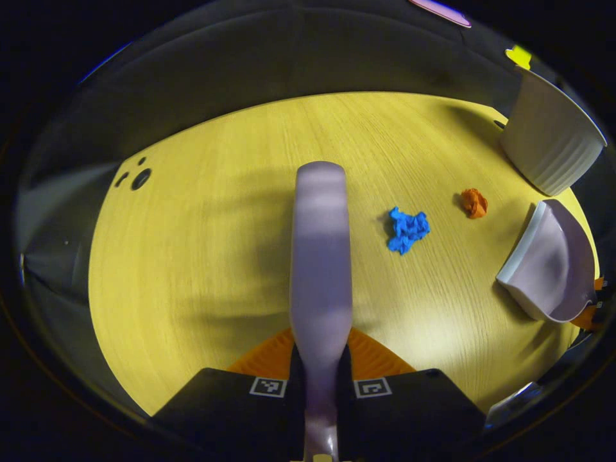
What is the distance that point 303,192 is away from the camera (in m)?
0.132

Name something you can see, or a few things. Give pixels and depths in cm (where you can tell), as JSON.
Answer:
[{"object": "orange scrap", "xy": [473, 203], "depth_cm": 17.8}, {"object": "yellow desktop", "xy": [203, 256], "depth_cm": 20.3}, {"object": "dustpan", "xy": [549, 264]}, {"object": "lilac broom", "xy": [320, 256], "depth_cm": 11.2}, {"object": "bin", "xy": [551, 145]}, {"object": "blue scrap", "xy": [407, 230], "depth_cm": 17.7}]

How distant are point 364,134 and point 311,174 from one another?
185 mm

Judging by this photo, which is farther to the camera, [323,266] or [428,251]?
[428,251]

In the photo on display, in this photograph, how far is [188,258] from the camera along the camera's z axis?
204mm

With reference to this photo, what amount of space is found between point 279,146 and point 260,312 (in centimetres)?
23.4

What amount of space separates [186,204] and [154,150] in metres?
0.248

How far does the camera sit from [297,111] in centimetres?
29.7

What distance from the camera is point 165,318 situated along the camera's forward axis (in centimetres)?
17.6

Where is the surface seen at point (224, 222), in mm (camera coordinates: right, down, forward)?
(-93, -10, 217)

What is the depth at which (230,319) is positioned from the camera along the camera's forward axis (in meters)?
0.173

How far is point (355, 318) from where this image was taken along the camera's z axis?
0.164 metres

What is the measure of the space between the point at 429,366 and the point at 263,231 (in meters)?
0.233

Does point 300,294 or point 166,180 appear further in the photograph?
point 166,180

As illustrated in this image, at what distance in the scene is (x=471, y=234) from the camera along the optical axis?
7.06 inches

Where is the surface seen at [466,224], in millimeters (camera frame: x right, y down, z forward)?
(181, -10, 185)

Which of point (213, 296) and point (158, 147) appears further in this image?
point (158, 147)

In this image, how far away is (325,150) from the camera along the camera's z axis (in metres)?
0.247
